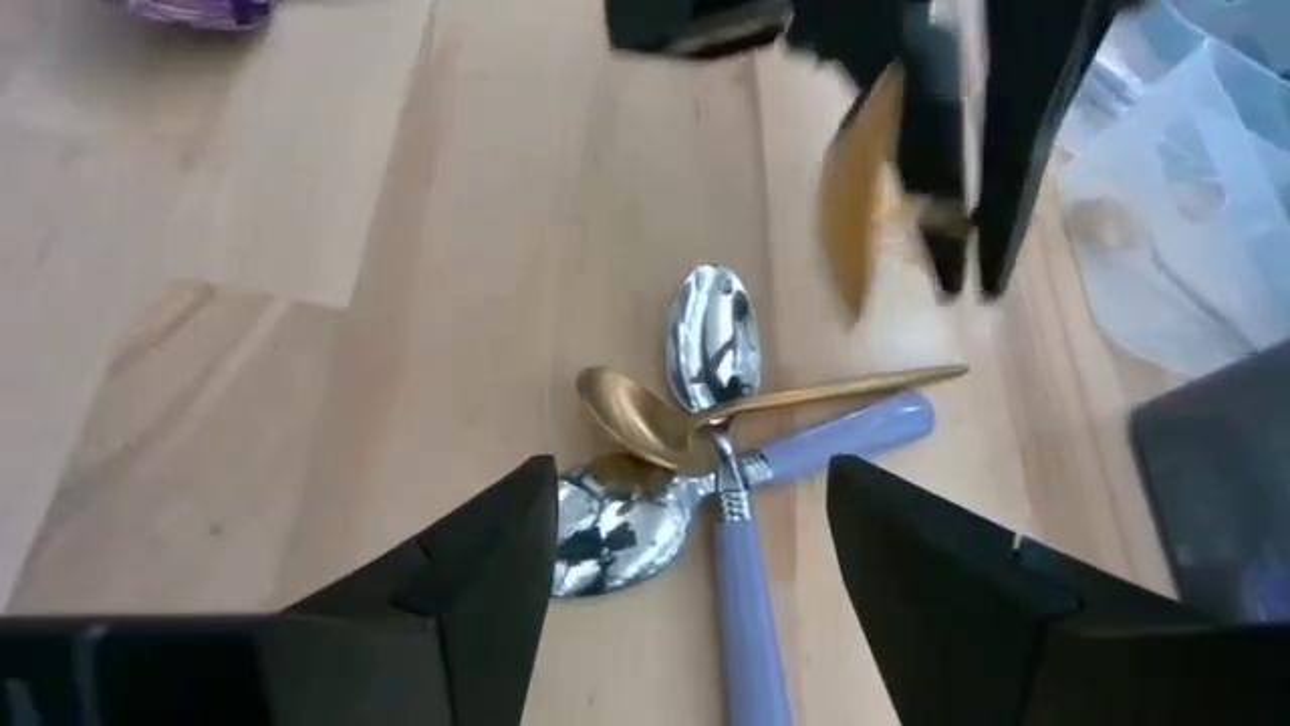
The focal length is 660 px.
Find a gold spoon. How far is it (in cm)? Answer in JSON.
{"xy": [641, 422], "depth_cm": 18.6}
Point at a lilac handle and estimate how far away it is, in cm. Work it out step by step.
Pixel: (750, 642)
Edges: (720, 625), (772, 621)
Apparent span = sqrt((772 - 720)**2 + (625 - 621)**2) = 52 px
Real span ~ 1.4 cm
Depth = focal length * real span / apparent span = 660 * 1.4 / 52 = 17.8 cm
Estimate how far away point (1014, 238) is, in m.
0.159
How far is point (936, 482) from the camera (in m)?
0.237
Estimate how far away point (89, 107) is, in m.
0.171
